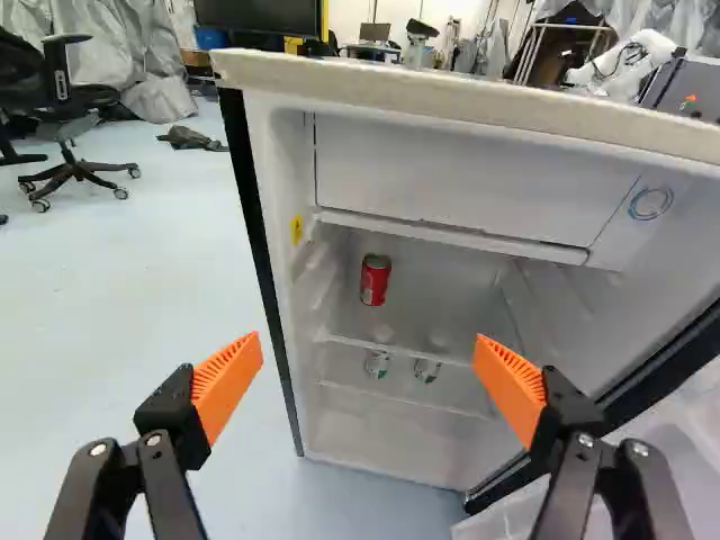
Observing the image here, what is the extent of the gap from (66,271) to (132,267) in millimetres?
244

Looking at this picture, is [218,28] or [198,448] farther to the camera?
[218,28]

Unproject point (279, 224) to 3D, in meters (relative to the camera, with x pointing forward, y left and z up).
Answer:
(0.269, 0.091, 0.057)

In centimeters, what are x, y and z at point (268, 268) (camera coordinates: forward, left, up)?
(29.9, 11.4, 1.4)

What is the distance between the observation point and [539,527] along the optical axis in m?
0.077

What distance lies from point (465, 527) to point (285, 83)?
28.22 inches

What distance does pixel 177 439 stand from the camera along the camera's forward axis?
10.5 cm

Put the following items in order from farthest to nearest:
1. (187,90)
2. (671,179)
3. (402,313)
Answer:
1. (187,90)
2. (402,313)
3. (671,179)

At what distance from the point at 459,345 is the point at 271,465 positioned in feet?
1.780

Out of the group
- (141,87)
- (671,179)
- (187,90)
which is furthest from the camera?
(187,90)

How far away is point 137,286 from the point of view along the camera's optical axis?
1.071m

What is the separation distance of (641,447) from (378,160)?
0.283m

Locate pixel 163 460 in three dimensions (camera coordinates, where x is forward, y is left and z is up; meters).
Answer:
(0.094, 0.074, -0.064)

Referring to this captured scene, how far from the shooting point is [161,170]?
6.676 ft

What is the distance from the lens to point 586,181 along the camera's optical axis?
0.268m

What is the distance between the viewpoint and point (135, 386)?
76.3cm

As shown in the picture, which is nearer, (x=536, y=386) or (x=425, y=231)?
(x=536, y=386)

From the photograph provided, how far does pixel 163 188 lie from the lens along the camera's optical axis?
5.897 feet

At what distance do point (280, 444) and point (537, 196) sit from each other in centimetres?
77.5

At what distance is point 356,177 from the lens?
0.300 meters

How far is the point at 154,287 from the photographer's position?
1.075 metres

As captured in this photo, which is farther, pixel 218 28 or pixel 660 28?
pixel 218 28

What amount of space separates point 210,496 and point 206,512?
0.028 m
